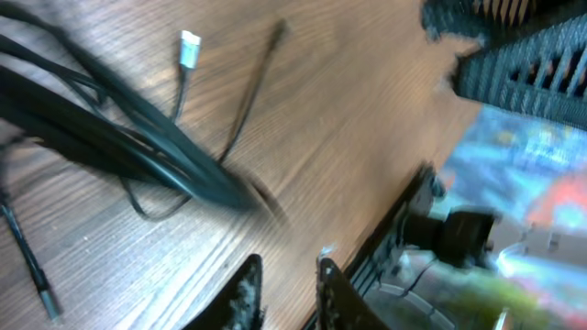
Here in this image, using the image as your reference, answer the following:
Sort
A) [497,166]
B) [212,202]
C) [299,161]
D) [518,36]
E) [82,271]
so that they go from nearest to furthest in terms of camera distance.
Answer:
[518,36], [82,271], [212,202], [299,161], [497,166]

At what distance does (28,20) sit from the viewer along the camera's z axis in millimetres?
202

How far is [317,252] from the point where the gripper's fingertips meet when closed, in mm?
337

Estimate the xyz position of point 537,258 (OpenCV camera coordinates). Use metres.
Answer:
(0.282, 0.108, 0.342)

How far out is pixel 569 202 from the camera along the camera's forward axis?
87.3 cm

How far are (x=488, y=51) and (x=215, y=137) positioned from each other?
0.824 feet

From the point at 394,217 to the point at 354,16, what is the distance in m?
0.32

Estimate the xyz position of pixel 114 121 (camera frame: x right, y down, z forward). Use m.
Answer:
(-0.147, -0.036, 0.241)

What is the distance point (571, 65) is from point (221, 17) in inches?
11.01

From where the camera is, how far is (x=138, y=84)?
0.25m

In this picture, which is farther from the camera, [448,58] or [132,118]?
[448,58]

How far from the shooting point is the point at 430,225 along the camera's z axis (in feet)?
1.54

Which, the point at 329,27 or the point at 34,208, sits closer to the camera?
the point at 34,208

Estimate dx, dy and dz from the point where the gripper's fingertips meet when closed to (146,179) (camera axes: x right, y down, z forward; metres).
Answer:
(-0.129, -0.022, 0.166)

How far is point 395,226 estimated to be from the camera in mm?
503

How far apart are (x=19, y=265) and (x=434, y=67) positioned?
66.6 centimetres

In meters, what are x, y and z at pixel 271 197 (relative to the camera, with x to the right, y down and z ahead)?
(-0.027, 0.038, 0.356)

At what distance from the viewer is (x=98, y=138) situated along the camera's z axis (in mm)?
234

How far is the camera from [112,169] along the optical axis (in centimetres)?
24.3

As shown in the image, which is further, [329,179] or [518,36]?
[329,179]

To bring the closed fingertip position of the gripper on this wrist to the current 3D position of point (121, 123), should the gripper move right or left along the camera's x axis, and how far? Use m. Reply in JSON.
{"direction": "left", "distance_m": 0.142}

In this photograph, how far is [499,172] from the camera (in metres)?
0.96

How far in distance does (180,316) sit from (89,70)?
0.782ft

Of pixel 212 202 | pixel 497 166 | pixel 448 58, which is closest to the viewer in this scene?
pixel 212 202

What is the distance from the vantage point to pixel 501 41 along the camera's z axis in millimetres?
92

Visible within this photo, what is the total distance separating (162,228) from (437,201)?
522 mm

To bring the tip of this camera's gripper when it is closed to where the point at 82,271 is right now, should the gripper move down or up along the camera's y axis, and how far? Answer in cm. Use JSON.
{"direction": "down", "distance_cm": 5.2}
